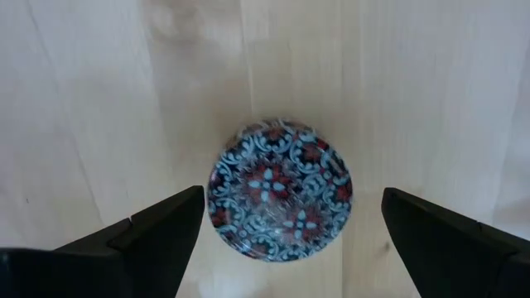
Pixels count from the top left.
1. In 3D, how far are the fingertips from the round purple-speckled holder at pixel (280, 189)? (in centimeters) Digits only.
0.8
